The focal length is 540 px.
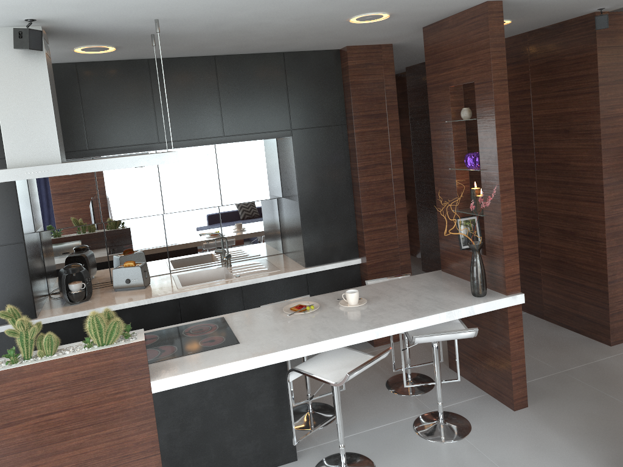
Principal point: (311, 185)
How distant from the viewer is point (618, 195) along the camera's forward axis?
411cm

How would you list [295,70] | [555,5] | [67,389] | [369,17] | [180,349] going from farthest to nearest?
1. [295,70]
2. [555,5]
3. [369,17]
4. [180,349]
5. [67,389]

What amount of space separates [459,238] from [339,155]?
1311 millimetres

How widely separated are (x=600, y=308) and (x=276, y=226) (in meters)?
2.81

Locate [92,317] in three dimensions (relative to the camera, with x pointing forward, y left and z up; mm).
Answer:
(2565, 1044, -628)

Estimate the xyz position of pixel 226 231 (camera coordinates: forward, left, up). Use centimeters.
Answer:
(495, 79, -43)

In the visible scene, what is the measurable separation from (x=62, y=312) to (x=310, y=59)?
272 cm

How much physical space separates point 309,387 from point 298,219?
1435mm

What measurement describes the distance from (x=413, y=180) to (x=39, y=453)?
18.6ft

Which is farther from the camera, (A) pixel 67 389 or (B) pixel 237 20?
(B) pixel 237 20

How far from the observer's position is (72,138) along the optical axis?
12.7 feet

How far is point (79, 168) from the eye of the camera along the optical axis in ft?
8.85

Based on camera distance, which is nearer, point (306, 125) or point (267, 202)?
point (306, 125)

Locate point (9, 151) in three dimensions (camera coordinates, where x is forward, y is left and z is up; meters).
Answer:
(2.67, 1.50, 0.17)

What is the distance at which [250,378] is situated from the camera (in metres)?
3.01

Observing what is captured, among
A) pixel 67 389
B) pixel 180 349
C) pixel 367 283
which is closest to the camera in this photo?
pixel 67 389

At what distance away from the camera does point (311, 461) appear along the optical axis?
3114 millimetres

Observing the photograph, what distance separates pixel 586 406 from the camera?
133 inches

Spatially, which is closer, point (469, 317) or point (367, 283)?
point (469, 317)

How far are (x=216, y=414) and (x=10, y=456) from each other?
99cm

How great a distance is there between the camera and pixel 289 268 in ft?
15.0

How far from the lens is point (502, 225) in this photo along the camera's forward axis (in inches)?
130

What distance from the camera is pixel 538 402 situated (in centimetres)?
349
